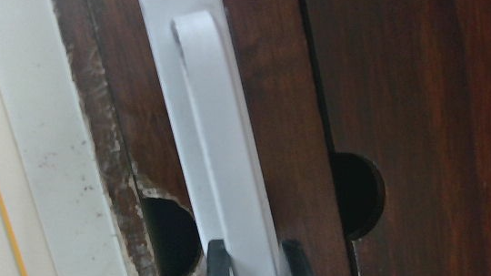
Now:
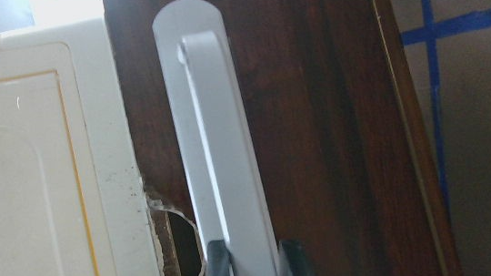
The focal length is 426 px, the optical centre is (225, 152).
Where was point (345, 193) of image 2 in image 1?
[434, 179]
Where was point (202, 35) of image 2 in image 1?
moved
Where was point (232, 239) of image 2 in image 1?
moved
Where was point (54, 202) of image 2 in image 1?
out of view
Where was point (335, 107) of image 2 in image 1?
[431, 33]
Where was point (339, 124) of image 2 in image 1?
[435, 64]
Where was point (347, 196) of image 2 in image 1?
[438, 183]
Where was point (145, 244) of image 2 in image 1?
[114, 267]
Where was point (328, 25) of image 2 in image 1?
out of view
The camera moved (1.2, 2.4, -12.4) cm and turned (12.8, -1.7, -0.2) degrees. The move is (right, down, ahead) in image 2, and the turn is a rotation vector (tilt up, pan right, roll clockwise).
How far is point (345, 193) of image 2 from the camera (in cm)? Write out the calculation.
In image 1: (434, 179)
Lens distortion: small
Corrected for the turn = (434, 179) rotated by (-12.8, 1.7, 0.2) degrees = (459, 280)
Parallax in x = 459 - 345 = 114 px
Pixels from centre = 459 - 225 = 234 px
Depth = (focal length * move right - pixels from centre * move ahead) / parallax = (426 * 1.2 - 234 * (-12.4)) / 114 = (511.2 - (-2901.6)) / 114 = 3412.8 / 114 = 29.9 cm
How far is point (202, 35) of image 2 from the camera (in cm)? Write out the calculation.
In image 1: it moved, so can't triangulate
Depth by eye ~ 14.1 cm
